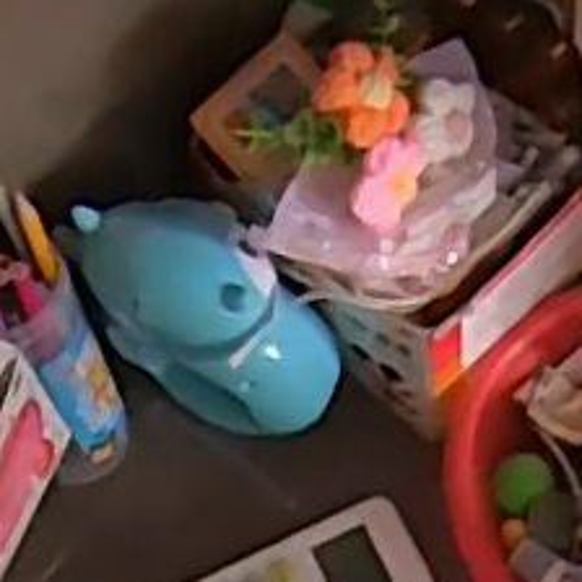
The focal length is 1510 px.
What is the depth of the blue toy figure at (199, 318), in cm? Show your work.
Edges: (114, 205), (301, 432)
Physical size ≈ 12.0 cm
Size in pixels = √((301 - 114)² + (432 - 205)²) = 294 px
Distance from the camera = focal length × physical size / size in pixels = 1510 × 12.0 / 294 = 61.6 cm
